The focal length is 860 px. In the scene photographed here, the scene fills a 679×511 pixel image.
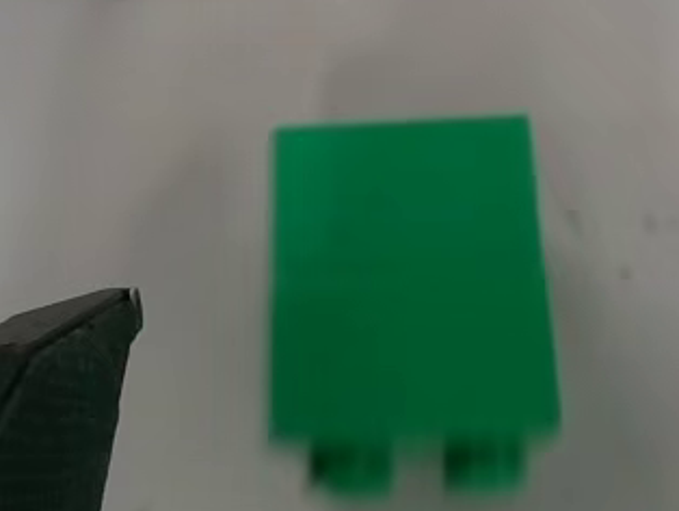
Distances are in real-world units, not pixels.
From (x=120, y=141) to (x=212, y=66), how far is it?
0.74 inches

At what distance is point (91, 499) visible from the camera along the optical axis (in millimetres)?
88

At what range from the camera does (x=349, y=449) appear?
9.9 cm

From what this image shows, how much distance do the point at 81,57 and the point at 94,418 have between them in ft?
0.236

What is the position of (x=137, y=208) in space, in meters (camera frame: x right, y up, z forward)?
(-0.030, 0.007, 0.130)

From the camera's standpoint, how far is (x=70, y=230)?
13.0 centimetres

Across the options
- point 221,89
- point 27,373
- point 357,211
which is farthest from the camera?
point 221,89

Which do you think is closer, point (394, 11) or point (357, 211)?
point (357, 211)

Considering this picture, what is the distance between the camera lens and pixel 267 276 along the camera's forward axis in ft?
0.396

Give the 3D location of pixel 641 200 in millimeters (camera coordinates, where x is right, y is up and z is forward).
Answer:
(44, 8, 122)

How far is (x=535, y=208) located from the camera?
9.8cm

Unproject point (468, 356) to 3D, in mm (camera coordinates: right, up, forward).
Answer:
(14, -11, 93)

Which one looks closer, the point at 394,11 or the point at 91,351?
the point at 91,351

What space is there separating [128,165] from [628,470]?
8.4 cm

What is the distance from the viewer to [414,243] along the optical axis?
3.88 inches

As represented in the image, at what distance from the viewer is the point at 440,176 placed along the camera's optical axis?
101 mm

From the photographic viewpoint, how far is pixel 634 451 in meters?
0.097

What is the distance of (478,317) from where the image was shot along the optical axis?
3.72 inches

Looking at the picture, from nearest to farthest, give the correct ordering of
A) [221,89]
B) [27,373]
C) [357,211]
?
[27,373] < [357,211] < [221,89]

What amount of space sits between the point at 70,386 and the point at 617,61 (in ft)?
0.307

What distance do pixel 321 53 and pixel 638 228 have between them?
56 millimetres

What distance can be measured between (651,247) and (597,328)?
0.052ft
